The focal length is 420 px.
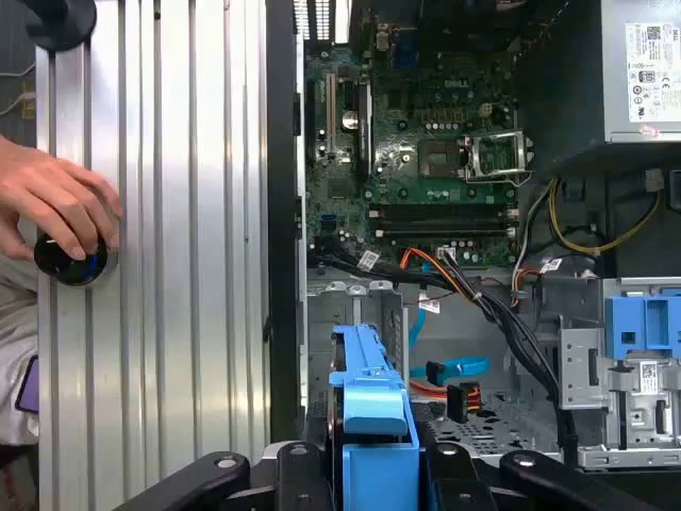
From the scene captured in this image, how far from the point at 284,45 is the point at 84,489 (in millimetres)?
505

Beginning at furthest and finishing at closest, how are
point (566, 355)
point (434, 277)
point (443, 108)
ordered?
point (443, 108) → point (434, 277) → point (566, 355)

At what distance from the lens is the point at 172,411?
0.471 metres

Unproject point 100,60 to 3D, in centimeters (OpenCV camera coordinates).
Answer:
(-27.1, -22.9, 47.8)

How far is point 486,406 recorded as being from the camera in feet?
1.467

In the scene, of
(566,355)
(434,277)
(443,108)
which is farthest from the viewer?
(443,108)

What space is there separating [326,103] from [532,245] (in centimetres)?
27.6

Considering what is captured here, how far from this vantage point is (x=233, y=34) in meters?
0.484

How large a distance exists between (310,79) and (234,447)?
417 millimetres

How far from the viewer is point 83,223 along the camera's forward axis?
1.347 ft

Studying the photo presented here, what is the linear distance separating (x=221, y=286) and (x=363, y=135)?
22.8 centimetres

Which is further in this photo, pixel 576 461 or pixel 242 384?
pixel 242 384

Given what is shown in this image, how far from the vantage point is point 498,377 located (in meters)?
0.475

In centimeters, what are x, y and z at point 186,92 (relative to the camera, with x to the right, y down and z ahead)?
(-17.2, -19.1, 47.8)

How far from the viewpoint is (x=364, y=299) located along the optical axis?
1.095 feet

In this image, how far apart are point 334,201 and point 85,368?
33.6 centimetres

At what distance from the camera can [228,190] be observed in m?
0.481

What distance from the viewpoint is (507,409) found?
1.418 feet

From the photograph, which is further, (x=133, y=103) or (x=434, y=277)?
(x=133, y=103)

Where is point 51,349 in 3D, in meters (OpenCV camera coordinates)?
(-0.322, 0.101, 0.470)

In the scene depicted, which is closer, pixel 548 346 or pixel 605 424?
pixel 605 424

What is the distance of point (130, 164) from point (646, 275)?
561 mm

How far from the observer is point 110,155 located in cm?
47.3
